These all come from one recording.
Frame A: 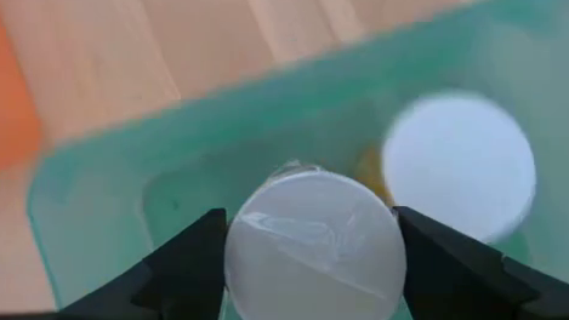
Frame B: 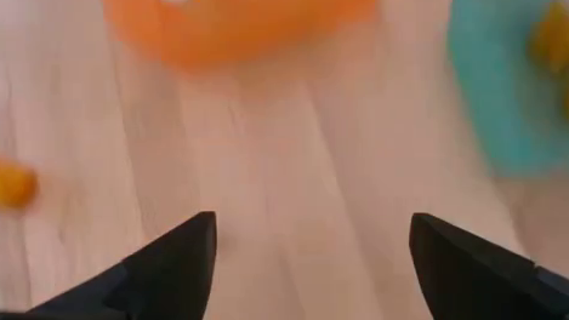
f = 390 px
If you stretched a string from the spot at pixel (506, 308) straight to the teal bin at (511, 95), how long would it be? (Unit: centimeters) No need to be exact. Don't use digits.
twenty-four centimetres
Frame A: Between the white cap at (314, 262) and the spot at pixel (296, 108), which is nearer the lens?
the white cap at (314, 262)
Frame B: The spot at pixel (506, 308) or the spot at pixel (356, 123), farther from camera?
the spot at pixel (356, 123)
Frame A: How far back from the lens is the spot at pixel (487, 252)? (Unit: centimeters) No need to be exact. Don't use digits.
eight centimetres
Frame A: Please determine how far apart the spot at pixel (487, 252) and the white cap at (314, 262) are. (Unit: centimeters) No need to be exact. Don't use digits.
four centimetres
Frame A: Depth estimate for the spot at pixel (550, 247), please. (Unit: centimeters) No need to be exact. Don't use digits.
eighteen centimetres
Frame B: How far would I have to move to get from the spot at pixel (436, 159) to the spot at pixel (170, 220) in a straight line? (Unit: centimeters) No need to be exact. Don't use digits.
nineteen centimetres
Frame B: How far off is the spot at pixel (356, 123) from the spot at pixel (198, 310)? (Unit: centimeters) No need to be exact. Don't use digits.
twenty-one centimetres
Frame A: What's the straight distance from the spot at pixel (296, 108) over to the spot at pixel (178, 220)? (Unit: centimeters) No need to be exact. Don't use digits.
eight centimetres
